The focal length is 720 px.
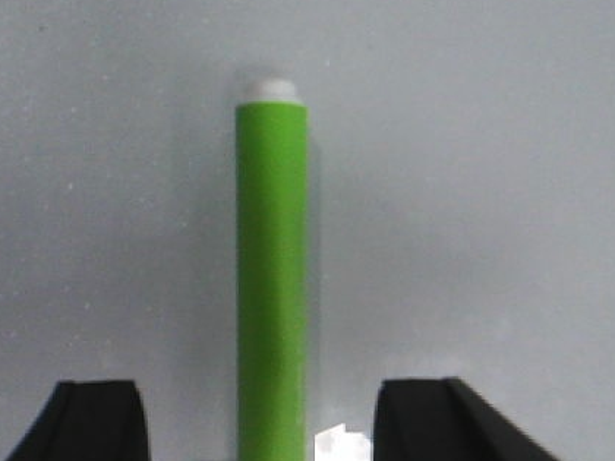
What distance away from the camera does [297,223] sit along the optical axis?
6.52 inches

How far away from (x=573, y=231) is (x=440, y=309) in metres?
0.037

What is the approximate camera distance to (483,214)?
0.179m

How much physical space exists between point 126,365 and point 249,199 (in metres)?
0.051

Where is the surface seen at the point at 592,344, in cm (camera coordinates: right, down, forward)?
(6.8, 2.7, 18.1)

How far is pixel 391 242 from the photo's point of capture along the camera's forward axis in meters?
0.177

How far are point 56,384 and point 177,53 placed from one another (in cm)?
8.5

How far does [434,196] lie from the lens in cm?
17.8

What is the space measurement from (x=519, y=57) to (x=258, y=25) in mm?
63

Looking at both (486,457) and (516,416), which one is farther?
(516,416)

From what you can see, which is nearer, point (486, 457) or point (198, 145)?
point (486, 457)

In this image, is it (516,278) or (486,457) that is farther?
(516,278)

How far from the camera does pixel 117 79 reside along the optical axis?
0.171m

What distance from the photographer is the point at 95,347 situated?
0.559ft

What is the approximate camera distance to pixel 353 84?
0.578 ft

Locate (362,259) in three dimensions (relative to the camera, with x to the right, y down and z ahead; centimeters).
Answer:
(1.3, 0.7, 17.6)

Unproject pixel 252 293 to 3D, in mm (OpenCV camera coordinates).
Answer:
(-13, 14, 164)

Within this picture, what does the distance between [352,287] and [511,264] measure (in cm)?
3.9

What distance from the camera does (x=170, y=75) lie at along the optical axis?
172mm

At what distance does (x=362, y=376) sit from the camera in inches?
6.93

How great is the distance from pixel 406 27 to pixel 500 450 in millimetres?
115
